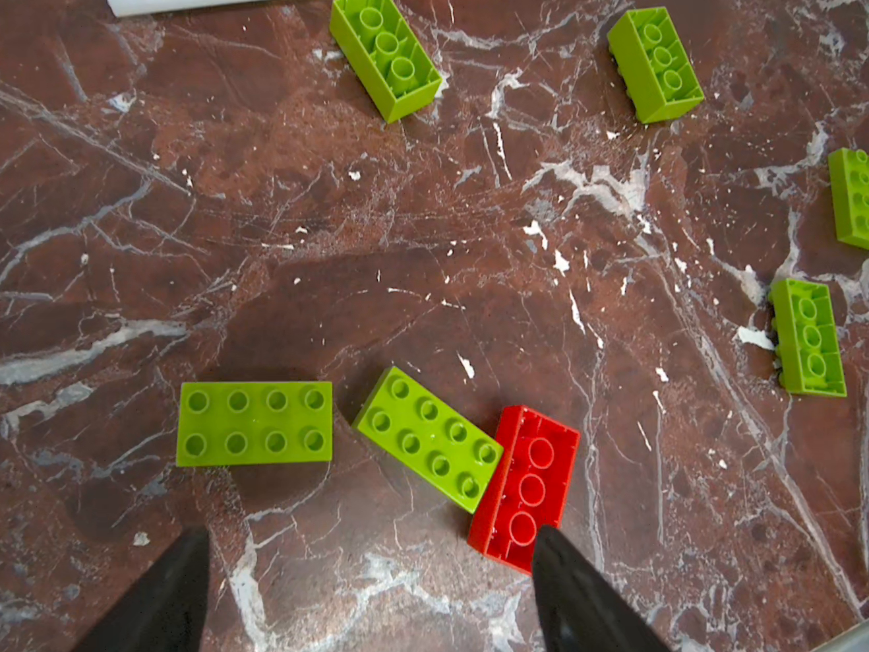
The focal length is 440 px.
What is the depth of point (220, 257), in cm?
22.0
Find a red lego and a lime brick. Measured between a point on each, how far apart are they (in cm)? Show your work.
Red lego: pixel (523, 503), depth ≈ 20.0 cm
Lime brick: pixel (404, 420), depth ≈ 20.0 cm
Gap across the image ≈ 6.4 cm
Depth gap = 20.0 − 20.0 = 0.0 cm
Straight-line distance = √(gap across the image² + depth gap²) = √(6.4² + 0.0²) = 6.4 cm
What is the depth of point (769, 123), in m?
0.31
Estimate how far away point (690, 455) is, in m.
0.24
